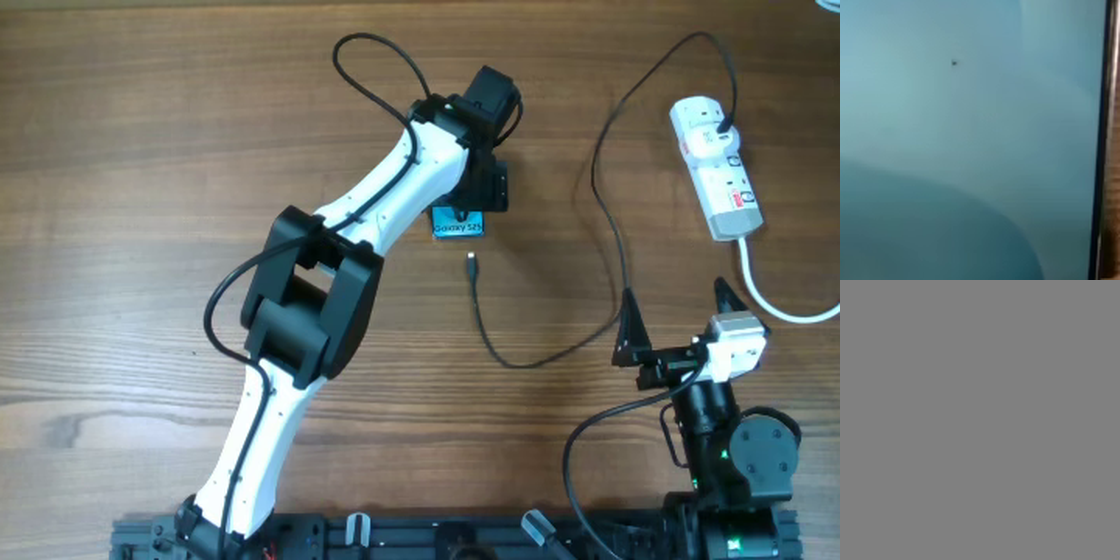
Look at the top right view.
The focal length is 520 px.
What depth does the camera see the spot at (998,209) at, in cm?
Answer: 9.5 cm
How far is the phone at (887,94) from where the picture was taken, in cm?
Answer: 8.4 cm
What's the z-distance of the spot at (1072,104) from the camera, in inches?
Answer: 3.6 in
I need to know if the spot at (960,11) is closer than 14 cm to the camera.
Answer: yes
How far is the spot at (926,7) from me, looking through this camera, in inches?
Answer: 3.2 in
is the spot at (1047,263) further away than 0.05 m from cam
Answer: yes
